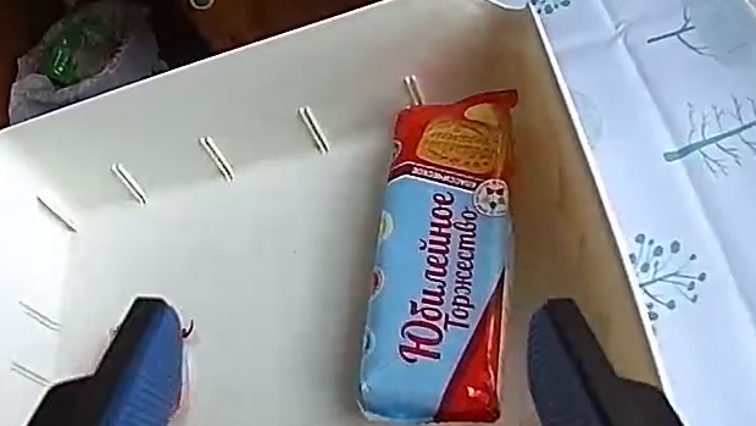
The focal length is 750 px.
How far should the jaws open to grab the long blue-and-red biscuit pack?
Answer:
0.059 metres
What's the range from the camera to the long blue-and-red biscuit pack?
Answer:
0.303 metres
